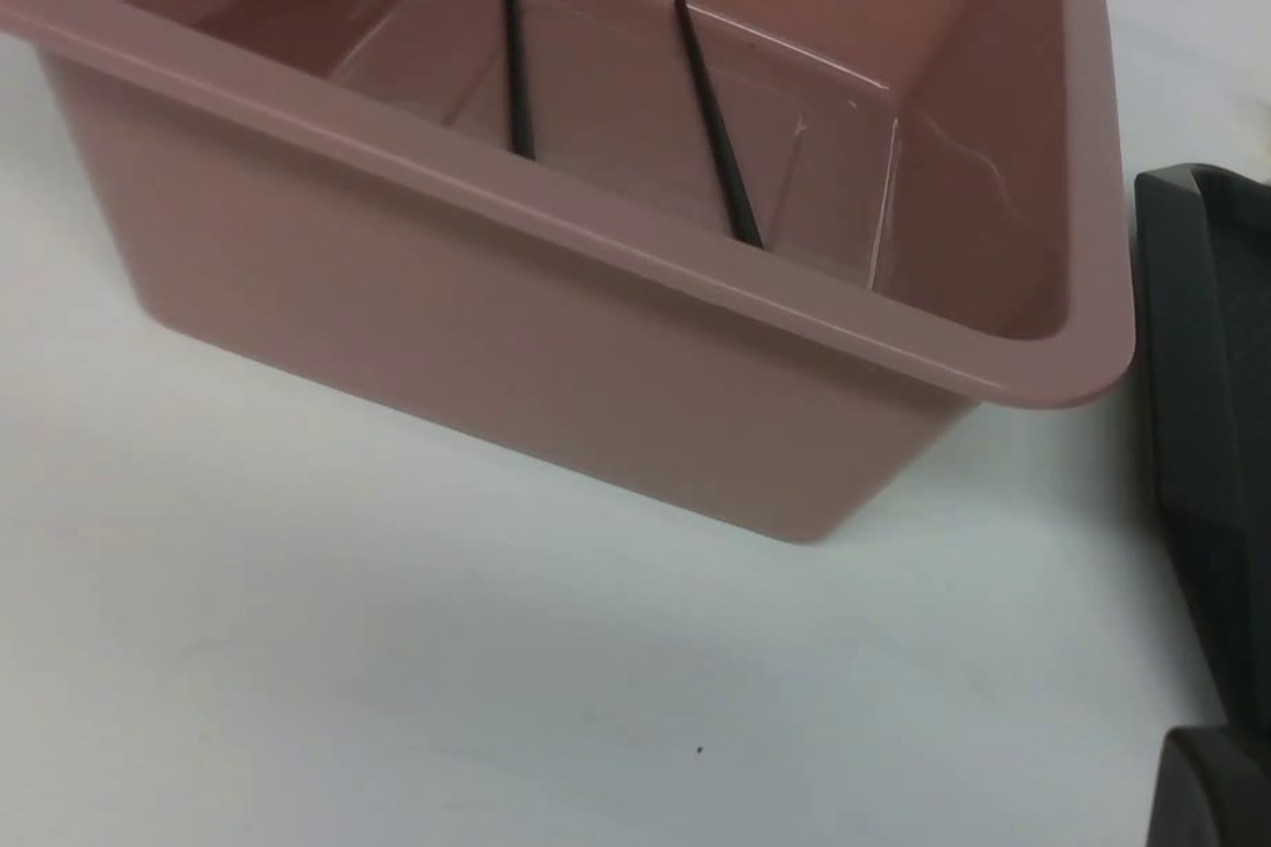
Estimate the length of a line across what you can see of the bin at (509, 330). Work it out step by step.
Actual size ≈ 19.8 cm
Opposite edges: (126, 271), (1127, 271)
Apparent size = 1127 - 126 = 1001 px
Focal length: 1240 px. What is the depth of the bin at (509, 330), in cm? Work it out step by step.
Distance = focal length * actual size / apparent size = 1240 * 19.8 / 1001 = 24.5 cm
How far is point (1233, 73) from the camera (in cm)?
59.4
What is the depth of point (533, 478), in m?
0.28
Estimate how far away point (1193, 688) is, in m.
0.31
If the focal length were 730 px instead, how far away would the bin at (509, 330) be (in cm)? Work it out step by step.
Distance = focal length * actual size / apparent size = 730 * 19.8 / 1001 = 14.4 cm
